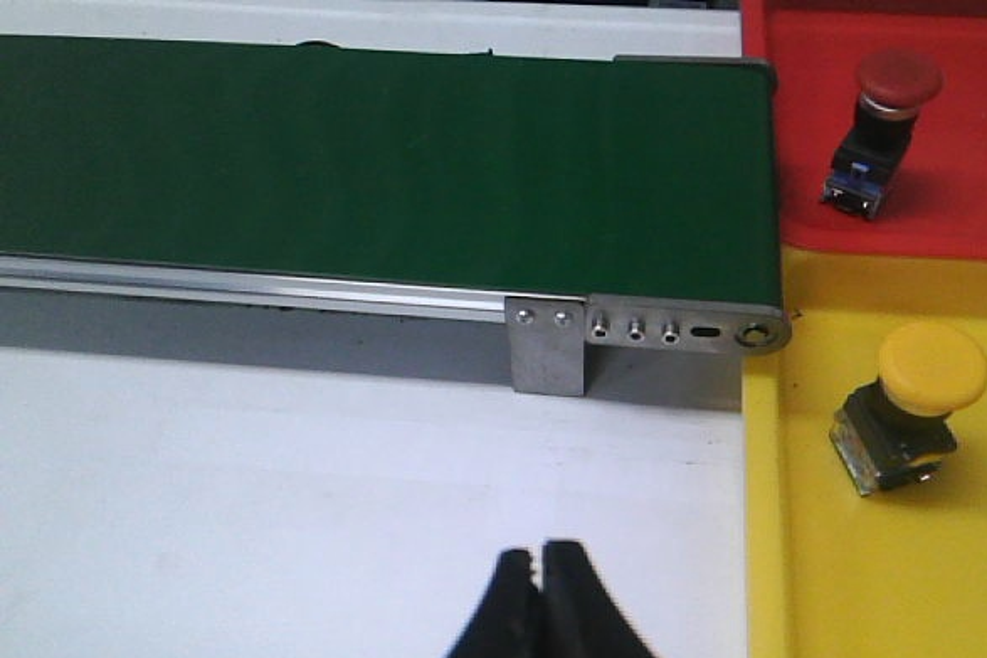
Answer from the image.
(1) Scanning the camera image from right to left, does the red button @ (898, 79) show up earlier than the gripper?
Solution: yes
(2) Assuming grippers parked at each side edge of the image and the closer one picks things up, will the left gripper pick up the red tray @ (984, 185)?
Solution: no
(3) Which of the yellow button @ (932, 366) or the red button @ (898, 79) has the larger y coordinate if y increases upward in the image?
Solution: the red button
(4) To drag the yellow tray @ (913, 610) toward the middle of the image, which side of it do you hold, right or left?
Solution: left
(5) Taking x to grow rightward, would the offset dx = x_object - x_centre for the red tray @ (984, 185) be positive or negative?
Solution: positive
